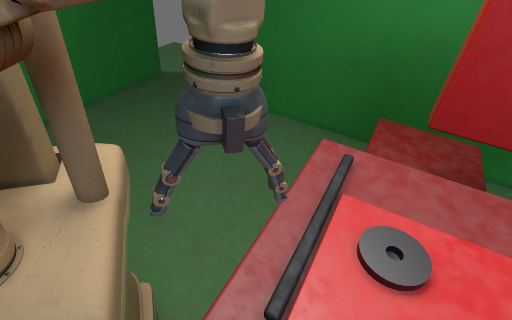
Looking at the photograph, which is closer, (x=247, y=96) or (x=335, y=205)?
(x=247, y=96)

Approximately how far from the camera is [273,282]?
0.493 meters

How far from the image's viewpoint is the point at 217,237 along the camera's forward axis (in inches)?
56.41

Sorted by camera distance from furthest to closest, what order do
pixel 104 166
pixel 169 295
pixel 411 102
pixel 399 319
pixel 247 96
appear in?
pixel 411 102 → pixel 169 295 → pixel 104 166 → pixel 399 319 → pixel 247 96

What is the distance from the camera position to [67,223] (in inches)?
19.34

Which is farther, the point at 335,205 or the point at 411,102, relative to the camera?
the point at 411,102

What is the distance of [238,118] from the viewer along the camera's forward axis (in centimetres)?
21.3

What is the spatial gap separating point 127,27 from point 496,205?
100.81 inches

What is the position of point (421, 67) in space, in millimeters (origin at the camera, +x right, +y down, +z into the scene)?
(964, -539, 1775)

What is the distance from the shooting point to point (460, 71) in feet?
2.678

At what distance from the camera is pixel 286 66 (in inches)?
85.34

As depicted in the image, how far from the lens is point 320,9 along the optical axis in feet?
6.132

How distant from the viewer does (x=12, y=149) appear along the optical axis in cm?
51.4

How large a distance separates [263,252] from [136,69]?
8.182ft

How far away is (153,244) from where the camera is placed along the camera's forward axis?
1.376 metres

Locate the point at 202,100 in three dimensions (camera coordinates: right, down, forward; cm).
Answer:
(-3.9, -4.4, 22.4)

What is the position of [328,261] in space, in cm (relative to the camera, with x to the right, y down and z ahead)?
(12.3, 17.2, 51.8)

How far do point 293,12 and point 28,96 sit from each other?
69.74 inches

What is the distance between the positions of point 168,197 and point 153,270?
1132mm

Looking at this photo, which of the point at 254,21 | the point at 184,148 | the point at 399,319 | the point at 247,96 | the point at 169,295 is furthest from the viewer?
the point at 169,295

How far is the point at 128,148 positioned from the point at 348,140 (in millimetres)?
1494

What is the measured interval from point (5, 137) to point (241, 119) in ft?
1.609

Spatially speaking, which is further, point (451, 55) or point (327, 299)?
point (451, 55)
